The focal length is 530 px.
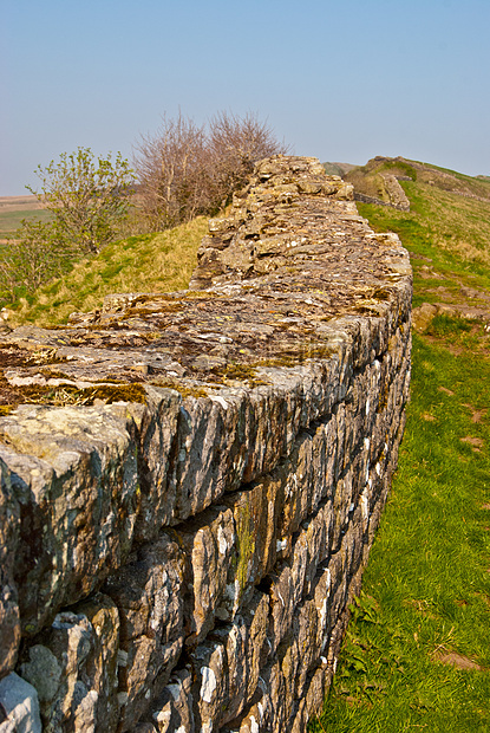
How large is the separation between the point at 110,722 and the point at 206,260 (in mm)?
9143

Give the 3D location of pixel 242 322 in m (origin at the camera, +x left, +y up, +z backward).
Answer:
(0.02, 0.29, -3.47)

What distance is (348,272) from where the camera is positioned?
5742mm

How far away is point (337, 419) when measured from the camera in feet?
10.8

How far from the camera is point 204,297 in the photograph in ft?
14.2

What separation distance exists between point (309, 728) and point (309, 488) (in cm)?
159

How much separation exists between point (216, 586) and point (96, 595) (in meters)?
0.61

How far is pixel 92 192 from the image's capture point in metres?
23.8

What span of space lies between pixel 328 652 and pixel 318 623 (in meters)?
0.55

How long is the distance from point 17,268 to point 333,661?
27987 millimetres

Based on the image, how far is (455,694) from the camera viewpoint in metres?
3.69

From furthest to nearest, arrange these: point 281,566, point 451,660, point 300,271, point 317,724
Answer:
point 300,271, point 451,660, point 317,724, point 281,566

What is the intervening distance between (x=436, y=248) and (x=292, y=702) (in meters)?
15.4

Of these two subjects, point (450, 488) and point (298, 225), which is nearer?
point (450, 488)

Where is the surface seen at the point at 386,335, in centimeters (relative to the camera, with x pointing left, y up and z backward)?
(-132, 29, -490)

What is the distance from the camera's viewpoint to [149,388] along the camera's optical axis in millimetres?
1654

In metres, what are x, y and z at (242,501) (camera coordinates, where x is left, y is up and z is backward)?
(0.01, -0.53, -2.06)

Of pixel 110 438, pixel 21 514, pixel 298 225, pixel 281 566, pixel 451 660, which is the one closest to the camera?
pixel 21 514

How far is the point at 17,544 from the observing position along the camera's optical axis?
3.49 ft

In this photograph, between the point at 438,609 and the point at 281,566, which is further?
the point at 438,609

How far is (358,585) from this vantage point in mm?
4453

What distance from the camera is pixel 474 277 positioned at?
1282cm

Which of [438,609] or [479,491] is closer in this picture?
[438,609]
